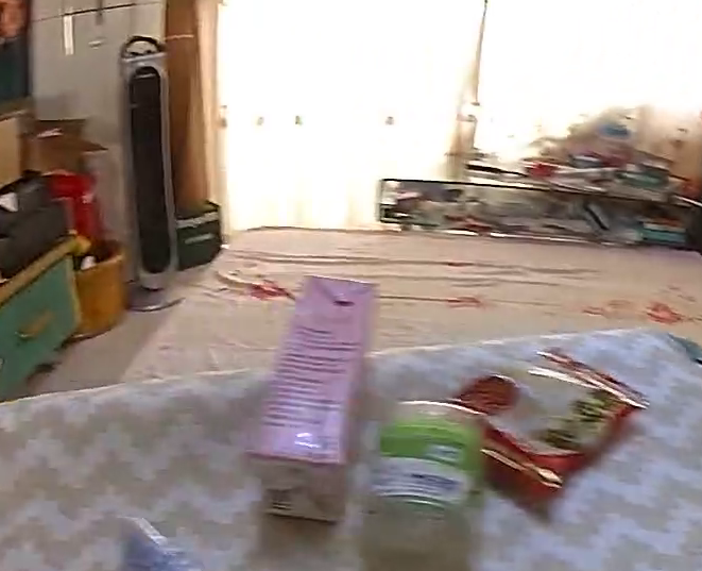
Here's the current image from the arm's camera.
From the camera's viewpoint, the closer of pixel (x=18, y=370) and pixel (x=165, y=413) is pixel (x=165, y=413).
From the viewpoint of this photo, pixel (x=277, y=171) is 2.84 metres away.
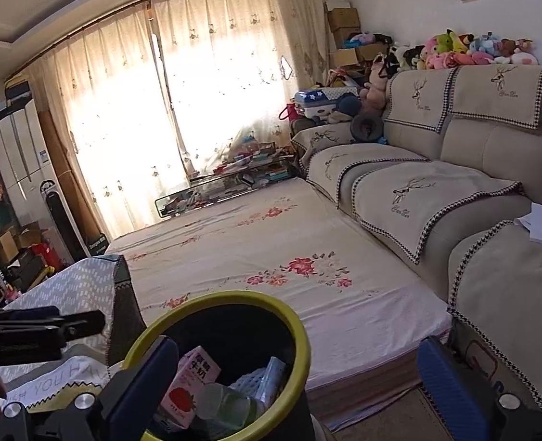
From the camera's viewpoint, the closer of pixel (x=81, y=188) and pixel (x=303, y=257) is pixel (x=303, y=257).
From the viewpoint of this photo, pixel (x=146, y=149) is 2.64 metres away.
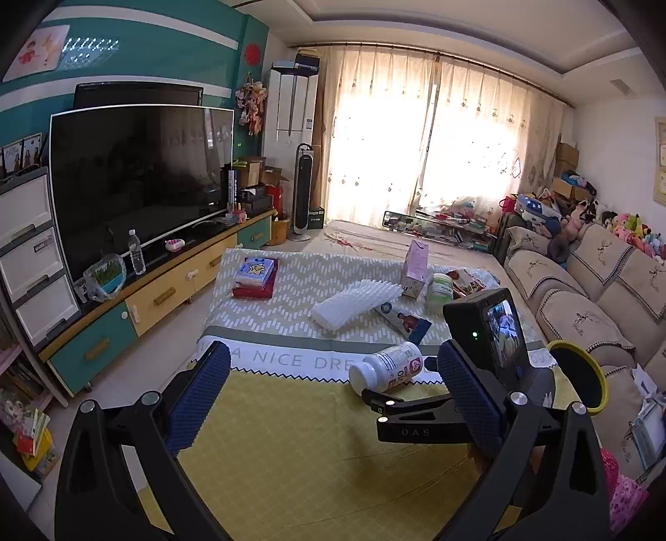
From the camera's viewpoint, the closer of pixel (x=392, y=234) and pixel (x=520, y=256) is pixel (x=520, y=256).
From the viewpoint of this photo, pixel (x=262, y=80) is 2.00 metres away.
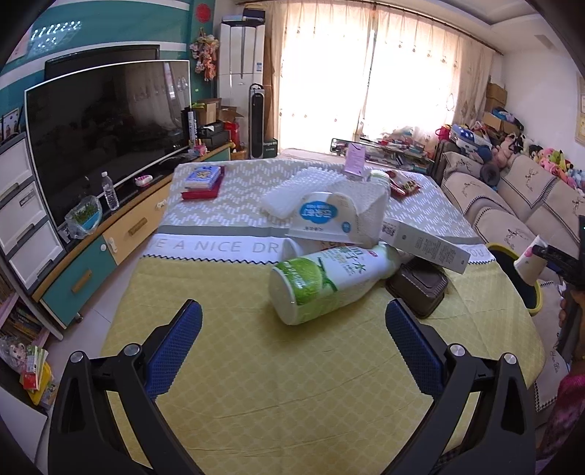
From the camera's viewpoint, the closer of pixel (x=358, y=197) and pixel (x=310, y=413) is pixel (x=310, y=413).
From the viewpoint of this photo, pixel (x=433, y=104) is 2.02 metres away.
